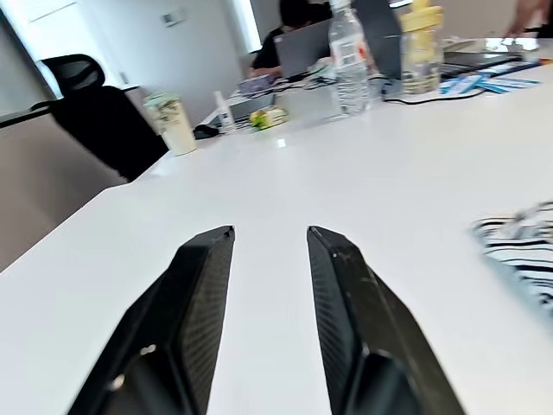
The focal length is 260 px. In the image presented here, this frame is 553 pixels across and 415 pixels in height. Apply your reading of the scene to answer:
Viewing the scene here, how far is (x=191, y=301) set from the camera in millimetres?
59

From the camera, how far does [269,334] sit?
0.20m

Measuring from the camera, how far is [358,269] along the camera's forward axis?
67mm

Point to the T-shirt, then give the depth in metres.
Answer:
(523,246), 0.201 metres

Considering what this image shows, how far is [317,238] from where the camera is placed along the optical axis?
0.08 m

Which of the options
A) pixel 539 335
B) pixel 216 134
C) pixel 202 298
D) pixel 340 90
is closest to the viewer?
pixel 202 298

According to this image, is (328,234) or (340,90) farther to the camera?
(340,90)

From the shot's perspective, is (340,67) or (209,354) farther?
(340,67)

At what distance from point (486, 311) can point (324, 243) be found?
0.16 m

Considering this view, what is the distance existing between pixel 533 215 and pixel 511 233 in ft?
0.10

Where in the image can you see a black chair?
(96,113)

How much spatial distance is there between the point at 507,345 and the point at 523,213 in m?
0.14

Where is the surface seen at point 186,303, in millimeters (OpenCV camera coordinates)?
(-21, 18, 59)

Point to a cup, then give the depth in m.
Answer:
[174, 121], 0.731 m

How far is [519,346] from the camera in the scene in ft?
0.49

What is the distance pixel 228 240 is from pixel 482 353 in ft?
0.54

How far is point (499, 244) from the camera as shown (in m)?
0.21

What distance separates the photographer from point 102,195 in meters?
0.61

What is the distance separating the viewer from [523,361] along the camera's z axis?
14.3 centimetres

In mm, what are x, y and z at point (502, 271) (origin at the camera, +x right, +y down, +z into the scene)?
(163, 36, 190)
